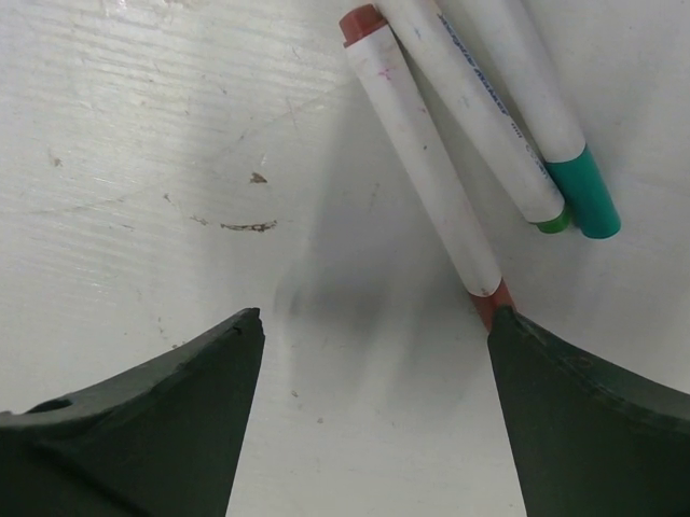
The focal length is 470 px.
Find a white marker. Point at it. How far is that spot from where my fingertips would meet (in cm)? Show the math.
Where the fingertips would meet: pixel (375, 318), depth ≈ 14.9 cm
White marker: pixel (424, 31), depth ≈ 11.9 cm
Forward = object depth − fingertip depth = 11.9 − 14.9 = -3.0 cm
Right of the fingertips ≈ 1.3 cm
Down from the fingertips ≈ -7.7 cm
Total distance = √(forward² + right² + down²) = √((-3.0)² + 1.3² + (-7.7)²) = 8.4 cm
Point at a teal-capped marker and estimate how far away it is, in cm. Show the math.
Pixel: (520, 42)
Edge pixels: (526, 123), (566, 102)
Size in pixels = √((566 − 526)² + (123 − 102)²) = 45 px
Real size ≈ 1.2 cm
Distance from the camera = focal length × real size ÷ size in pixels = 470 × 1.2 ÷ 45 = 12.5 cm
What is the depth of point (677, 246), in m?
0.158
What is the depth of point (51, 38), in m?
0.126
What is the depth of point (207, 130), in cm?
13.8
